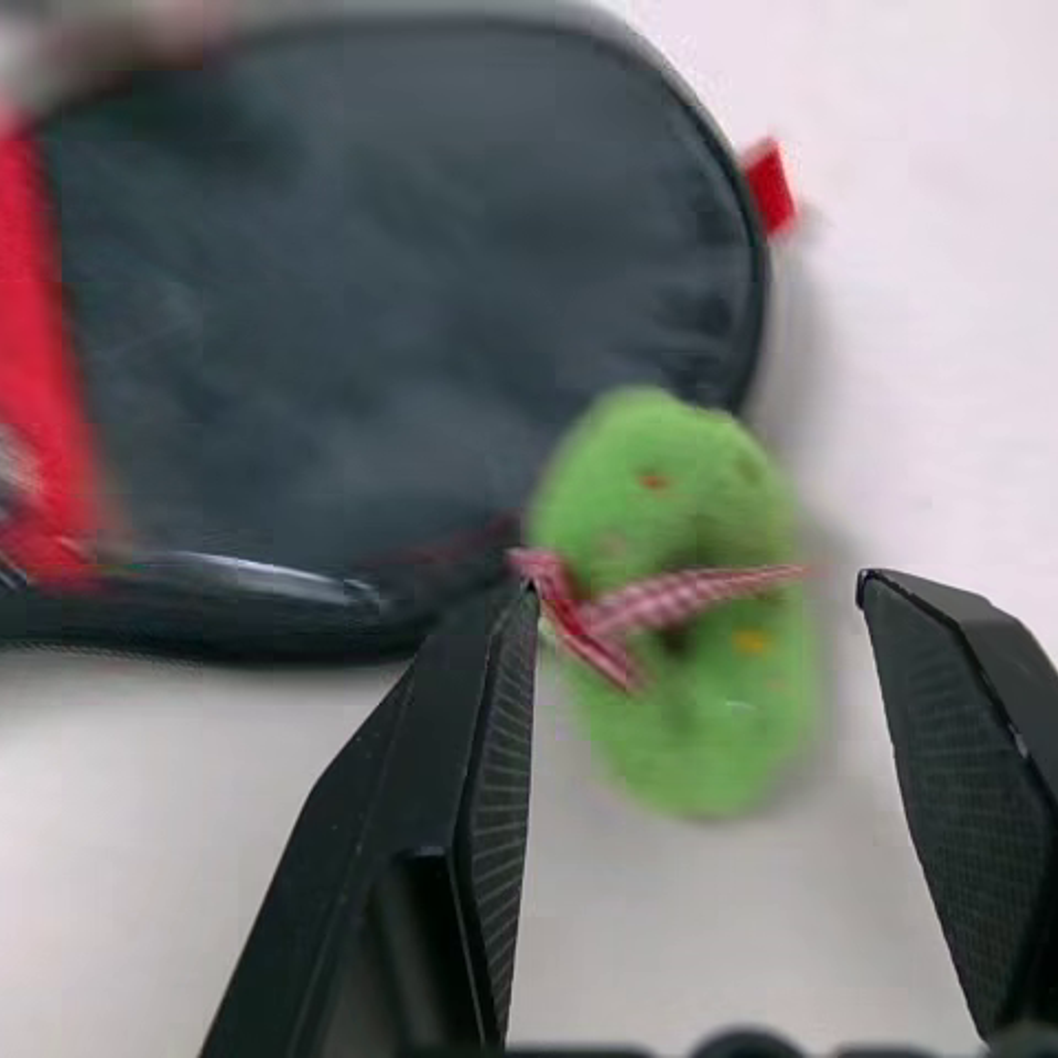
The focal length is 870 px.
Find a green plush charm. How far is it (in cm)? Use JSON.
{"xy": [662, 545], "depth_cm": 16.0}
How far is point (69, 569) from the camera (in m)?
0.171
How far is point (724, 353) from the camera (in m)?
0.202
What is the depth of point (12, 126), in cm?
22.2
